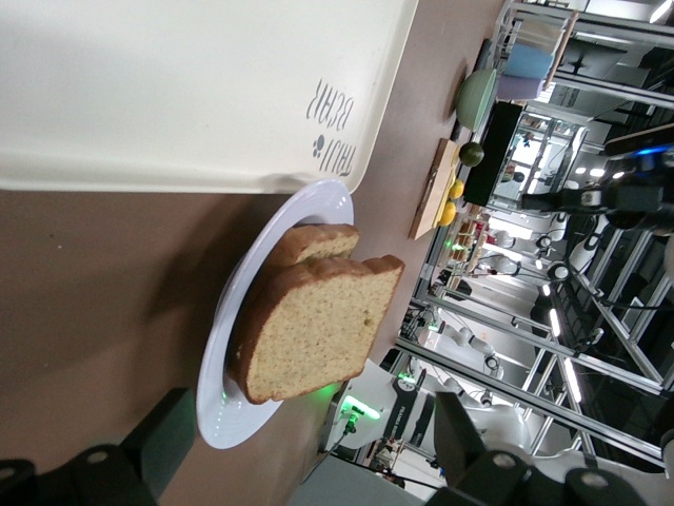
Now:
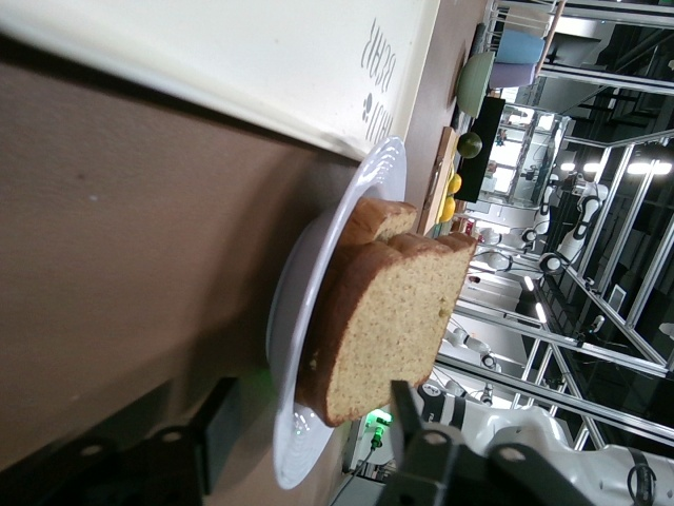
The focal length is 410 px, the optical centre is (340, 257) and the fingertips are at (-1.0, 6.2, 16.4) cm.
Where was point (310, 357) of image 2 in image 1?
[236, 349]
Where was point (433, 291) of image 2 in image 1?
[353, 305]
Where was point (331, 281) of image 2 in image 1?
[256, 294]
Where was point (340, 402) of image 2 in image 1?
[261, 385]
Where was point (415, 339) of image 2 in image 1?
[338, 342]
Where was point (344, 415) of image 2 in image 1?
[267, 396]
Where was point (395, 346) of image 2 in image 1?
[315, 346]
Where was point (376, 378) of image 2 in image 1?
[297, 370]
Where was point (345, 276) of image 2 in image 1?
[266, 291]
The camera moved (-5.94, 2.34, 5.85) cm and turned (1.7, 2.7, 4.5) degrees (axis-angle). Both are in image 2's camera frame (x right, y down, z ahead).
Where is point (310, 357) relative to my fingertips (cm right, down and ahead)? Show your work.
In image 1: (236, 349)
Lens distortion: small
With the camera's turn undone = (236, 349) rotated by (-1.7, -2.7, -4.5) degrees = (223, 372)
Shift in x = 223 - 310 = -87 px
Pixels from centre = 223 - 340 = -117 px
Depth = (focal length × move right - pixels from centre × move ahead) / shift = (410 × (-5.94) - (-117) × 5.85) / (-87) = (-2435.4 - (-684.45)) / (-87) = -1750.95 / (-87) = 20.1 cm
Right of the camera = (x - centre x) × depth / focal length = (310 - 340) × 20.1 / 410 = -1.5 cm
Down from the camera = (y - centre y) × depth / focal length = (357 - 257) × 20.1 / 410 = 4.9 cm
Offset = (right, down, depth) - fingertips = (-1.5, 4.9, 20.1) - (-1.0, 6.2, 16.4) = (-0.5, -1.3, 3.7) cm
Between the fingers? no
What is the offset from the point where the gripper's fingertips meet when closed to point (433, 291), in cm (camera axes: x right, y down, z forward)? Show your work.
In image 1: (353, 305)
Lens distortion: small
With the camera's turn undone = (353, 305) rotated by (-1.7, -2.7, -4.5) degrees = (338, 317)
Shift in x = 338 - 433 = -95 px
Pixels from centre = 338 - 340 = -2 px
Depth = (focal length × move right - pixels from centre × move ahead) / shift = (410 × (-5.94) - (-2) × 5.85) / (-95) = (-2435.4 - (-11.7)) / (-95) = -2423.7 / (-95) = 25.5 cm
Right of the camera = (x - centre x) × depth / focal length = (433 - 340) × 25.5 / 410 = 5.8 cm
Down from the camera = (y - centre y) × depth / focal length = (291 - 257) × 25.5 / 410 = 2.1 cm
Offset = (right, down, depth) - fingertips = (5.8, 2.1, 25.5) - (-1.0, 6.2, 16.4) = (6.8, -4.1, 9.1) cm
Between the fingers? no
